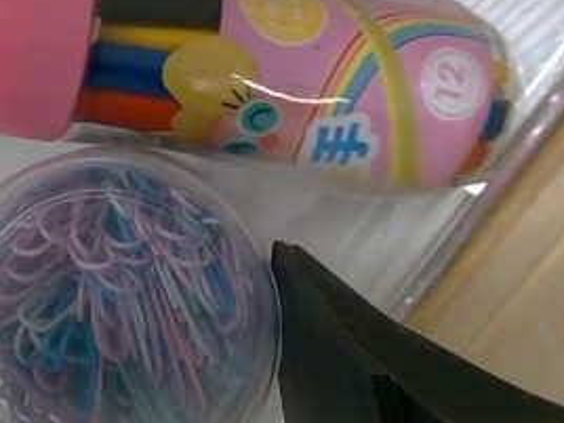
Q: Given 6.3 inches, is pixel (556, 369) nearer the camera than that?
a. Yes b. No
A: b
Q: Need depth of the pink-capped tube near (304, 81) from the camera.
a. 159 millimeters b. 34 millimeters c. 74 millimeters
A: a
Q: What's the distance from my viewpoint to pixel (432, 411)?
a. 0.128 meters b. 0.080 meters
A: b
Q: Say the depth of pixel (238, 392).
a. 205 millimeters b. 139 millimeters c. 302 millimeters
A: b
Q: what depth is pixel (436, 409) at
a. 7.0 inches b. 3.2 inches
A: b
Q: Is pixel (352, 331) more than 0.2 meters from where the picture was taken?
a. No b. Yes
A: a
